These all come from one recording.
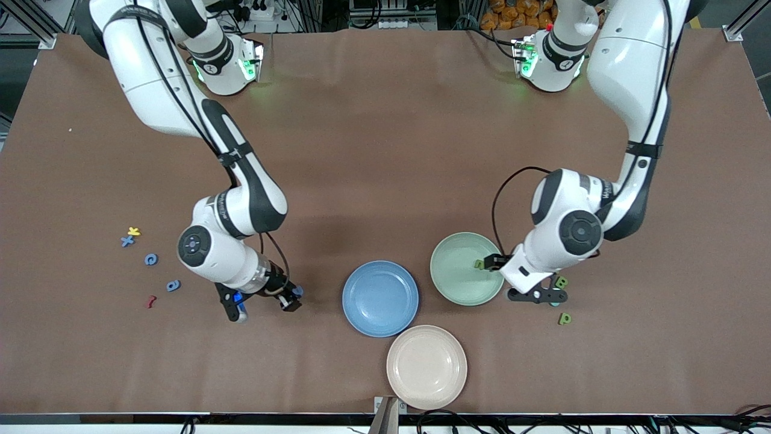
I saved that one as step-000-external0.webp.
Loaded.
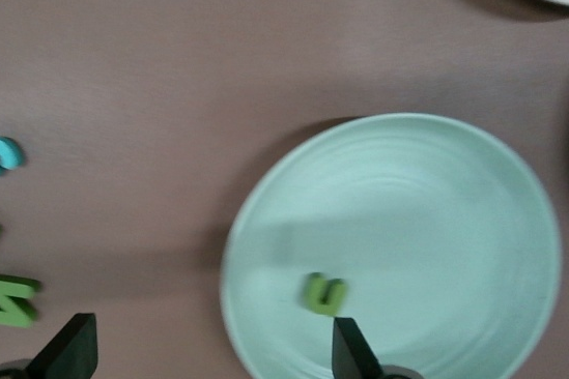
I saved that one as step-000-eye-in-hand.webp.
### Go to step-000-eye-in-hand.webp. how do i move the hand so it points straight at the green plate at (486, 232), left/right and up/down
right by 16.2 centimetres and up by 2.5 centimetres

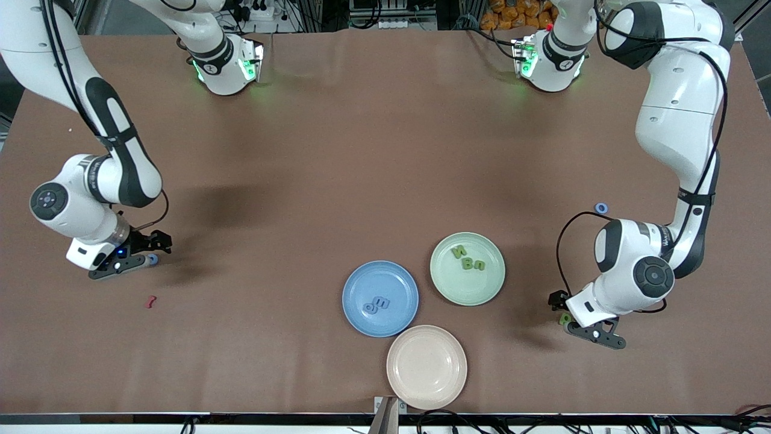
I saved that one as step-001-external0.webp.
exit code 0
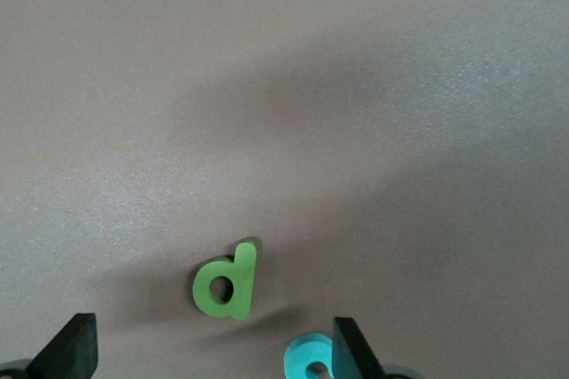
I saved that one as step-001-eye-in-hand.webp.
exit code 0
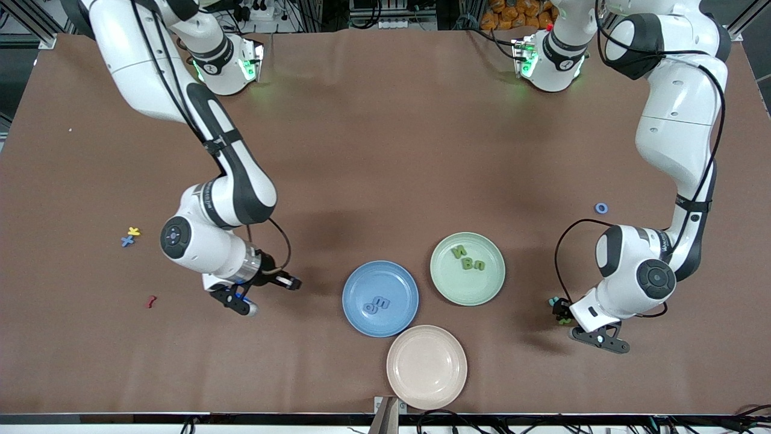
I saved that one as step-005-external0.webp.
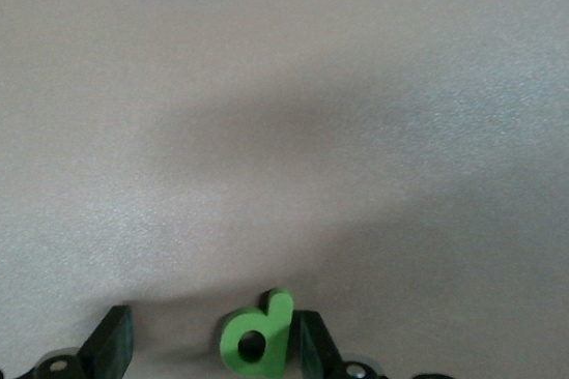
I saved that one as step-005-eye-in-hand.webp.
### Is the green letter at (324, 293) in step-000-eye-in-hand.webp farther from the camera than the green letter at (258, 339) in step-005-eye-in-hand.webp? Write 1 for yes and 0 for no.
1

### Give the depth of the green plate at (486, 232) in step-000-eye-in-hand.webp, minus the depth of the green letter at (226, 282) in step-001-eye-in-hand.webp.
7.6 centimetres

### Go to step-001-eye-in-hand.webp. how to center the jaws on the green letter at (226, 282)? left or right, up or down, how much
right by 0.4 centimetres and up by 2.0 centimetres

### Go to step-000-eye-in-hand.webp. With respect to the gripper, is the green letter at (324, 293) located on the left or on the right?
right

